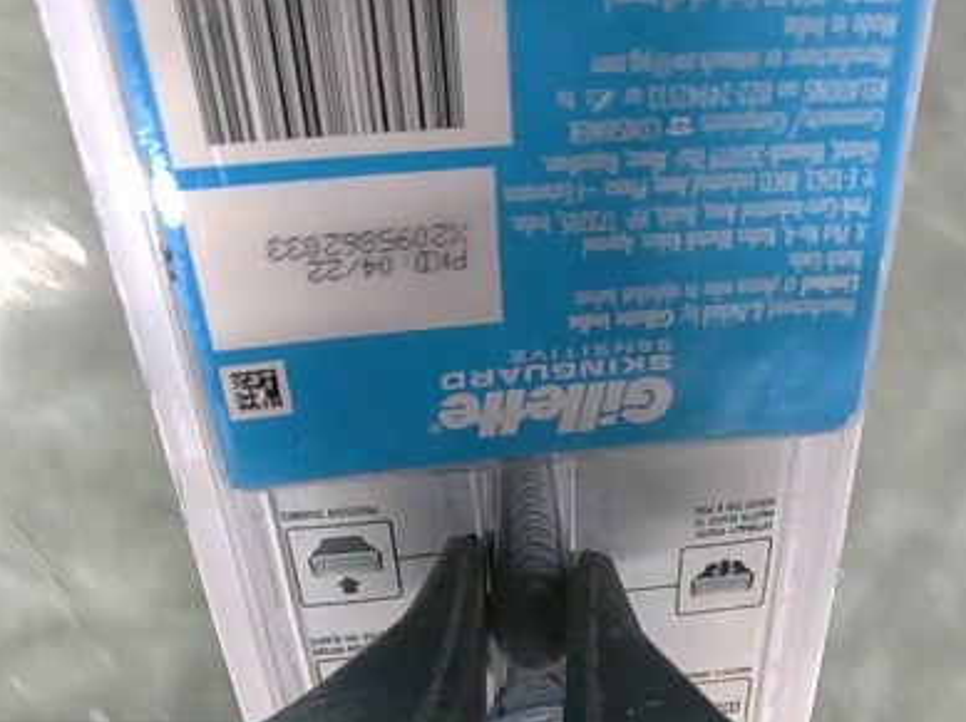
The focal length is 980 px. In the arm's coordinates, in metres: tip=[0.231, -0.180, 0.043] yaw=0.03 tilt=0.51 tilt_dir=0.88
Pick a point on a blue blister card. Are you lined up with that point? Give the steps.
Blue blister card: pixel (522, 140)
Where the gripper would land: (488, 469)
Gap right in the image ≈ -0.005 m (measured parallel to the ground, though from here the point appears right of the landing spot)
Gap up in the image ≈ 0.066 m
Image right, in the arm's axes = (cos(yaw), sin(yaw)) = (cos(0.03), sin(0.03)) = (1.000, 0.030)
Image up, in the arm's axes = (-sin(yaw), cos(yaw)) = (-0.030, 1.000)
Move = gap right · image right + gap up · image up = -0.005 · (1.000, 0.030) + 0.066 · (-0.030, 1.000) = (-0.007, 0.066) m
Target = tip + move = (0.231, -0.180) + (-0.007, 0.066) = (0.224, -0.114) m
Length of the move = √((-0.007)² + 0.066²) = 0.066 m
Lined up (within 0.02 m)? 0.066 ≥ 0.02, so no
